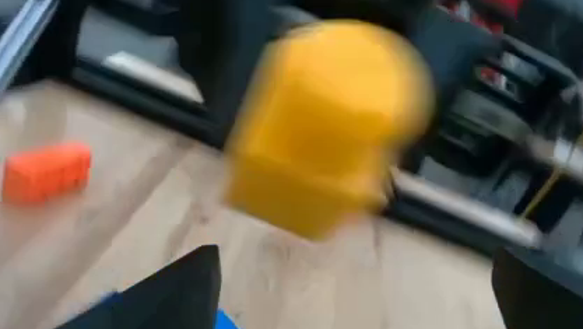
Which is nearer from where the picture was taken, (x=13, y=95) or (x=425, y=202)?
(x=13, y=95)

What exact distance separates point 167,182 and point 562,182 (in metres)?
2.18

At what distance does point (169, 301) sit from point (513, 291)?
0.07 meters

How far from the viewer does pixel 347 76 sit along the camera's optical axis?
85 mm

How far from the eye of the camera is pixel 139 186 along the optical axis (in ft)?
1.39

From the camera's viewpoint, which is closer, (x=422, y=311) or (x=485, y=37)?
(x=485, y=37)

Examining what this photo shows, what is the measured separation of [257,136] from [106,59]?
587 mm

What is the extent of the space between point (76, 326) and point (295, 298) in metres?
0.32

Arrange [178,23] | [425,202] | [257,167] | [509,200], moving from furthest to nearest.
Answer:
[509,200]
[425,202]
[178,23]
[257,167]

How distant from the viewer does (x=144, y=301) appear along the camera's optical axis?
75 millimetres

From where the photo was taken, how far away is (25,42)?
477 millimetres

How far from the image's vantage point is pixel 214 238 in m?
0.40

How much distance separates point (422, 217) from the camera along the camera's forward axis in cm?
57.1

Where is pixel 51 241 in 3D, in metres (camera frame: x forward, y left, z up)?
(0.326, 0.170, -0.055)

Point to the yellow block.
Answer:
[327,122]

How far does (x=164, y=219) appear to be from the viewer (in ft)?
1.30

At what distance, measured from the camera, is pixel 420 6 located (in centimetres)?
15.4

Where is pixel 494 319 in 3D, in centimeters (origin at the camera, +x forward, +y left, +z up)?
(45.1, -21.1, -16.1)
